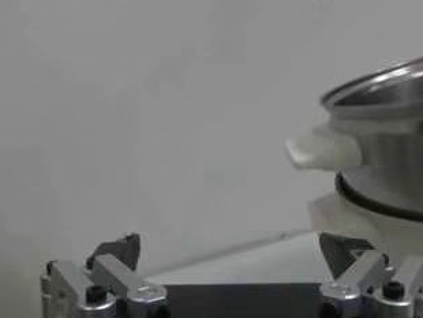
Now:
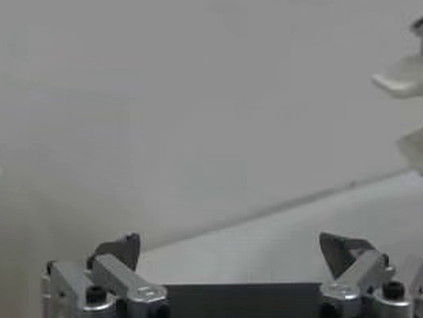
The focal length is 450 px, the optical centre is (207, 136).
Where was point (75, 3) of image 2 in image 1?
[18, 45]
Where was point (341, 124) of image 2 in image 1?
[274, 177]
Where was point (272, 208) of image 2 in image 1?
[205, 256]
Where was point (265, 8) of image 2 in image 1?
[205, 63]
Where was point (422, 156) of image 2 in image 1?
[324, 222]
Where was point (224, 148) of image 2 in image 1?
[160, 195]
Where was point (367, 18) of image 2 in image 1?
[301, 78]
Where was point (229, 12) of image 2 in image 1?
[170, 64]
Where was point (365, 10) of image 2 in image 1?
[298, 70]
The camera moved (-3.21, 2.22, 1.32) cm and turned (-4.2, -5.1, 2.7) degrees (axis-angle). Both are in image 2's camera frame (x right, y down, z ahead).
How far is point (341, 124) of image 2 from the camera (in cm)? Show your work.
Match in image 1: (274, 177)
Lens distortion: small
Corrected for the turn = (274, 177) rotated by (4.2, 5.1, -2.7) degrees = (316, 140)
Parallax in x = 316 − 341 = -25 px
Pixels from centre = 316 − 207 = 109 px
Depth = (focal length × move right − pixels from centre × move ahead) / parallax = (450 × (-3.21) − 109 × 1.32) / (-25) = (-1444.5 − 143.88) / (-25) = -1588.38 / (-25) = 63.5 cm
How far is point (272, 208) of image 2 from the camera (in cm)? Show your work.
Match in image 1: (205, 256)
Lens distortion: small
Corrected for the turn = (205, 256) rotated by (4.2, 5.1, -2.7) degrees = (250, 221)
Parallax in x = 250 − 272 = -22 px
Pixels from centre = 250 − 207 = 43 px
Depth = (focal length × move right − pixels from centre × move ahead) / parallax = (450 × (-3.21) − 43 × 1.32) / (-22) = (-1444.5 − 56.76) / (-22) = -1501.26 / (-22) = 68.2 cm
